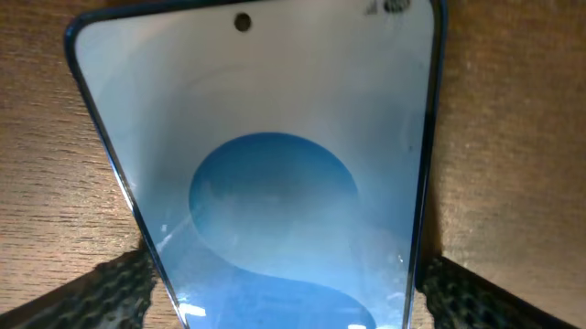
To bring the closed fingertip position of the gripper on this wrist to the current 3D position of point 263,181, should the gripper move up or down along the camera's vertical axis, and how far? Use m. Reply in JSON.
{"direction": "up", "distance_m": 0.030}

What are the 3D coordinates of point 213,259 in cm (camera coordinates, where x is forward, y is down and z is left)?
(8.9, 2.8, 2.4)

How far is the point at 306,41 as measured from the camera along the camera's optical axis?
2.37 inches

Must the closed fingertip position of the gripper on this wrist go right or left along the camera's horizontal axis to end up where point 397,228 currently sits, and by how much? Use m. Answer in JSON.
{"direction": "right", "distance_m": 0.030}

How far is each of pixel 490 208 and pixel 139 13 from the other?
4.11 inches

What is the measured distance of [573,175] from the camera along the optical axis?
0.083 m

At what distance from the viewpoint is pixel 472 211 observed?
8.9 centimetres

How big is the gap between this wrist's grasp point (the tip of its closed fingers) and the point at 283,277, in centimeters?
0.5

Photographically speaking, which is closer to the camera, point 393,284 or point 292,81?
point 292,81

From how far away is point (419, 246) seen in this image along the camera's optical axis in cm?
9.3

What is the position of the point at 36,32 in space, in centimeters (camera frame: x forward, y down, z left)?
(6.9, -3.1, 6.1)

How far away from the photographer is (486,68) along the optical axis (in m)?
0.071

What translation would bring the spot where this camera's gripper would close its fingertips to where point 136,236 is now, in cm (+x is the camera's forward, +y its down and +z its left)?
(0.1, -1.0, 5.0)

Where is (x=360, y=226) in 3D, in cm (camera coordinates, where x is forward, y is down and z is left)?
(8.2, 1.7, -1.8)

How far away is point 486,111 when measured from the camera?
7.5 cm

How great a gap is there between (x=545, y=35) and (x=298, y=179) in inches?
2.59

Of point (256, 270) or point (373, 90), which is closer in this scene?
point (373, 90)

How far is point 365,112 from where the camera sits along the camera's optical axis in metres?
0.067

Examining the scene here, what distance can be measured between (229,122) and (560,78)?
0.080m

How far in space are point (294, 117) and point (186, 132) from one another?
1.02 inches

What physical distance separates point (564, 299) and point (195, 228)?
129mm

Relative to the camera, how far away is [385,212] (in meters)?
0.081

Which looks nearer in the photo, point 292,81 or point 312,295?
point 292,81

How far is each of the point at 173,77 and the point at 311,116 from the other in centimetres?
3.2

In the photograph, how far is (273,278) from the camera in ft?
0.299
